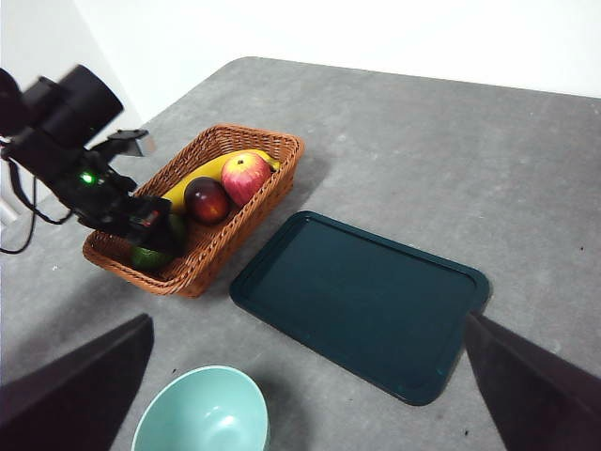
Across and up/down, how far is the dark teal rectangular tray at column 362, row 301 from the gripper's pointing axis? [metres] Right: 0.060 metres; down: 0.181 metres.
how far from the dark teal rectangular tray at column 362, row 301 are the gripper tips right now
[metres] About 0.362 metres.
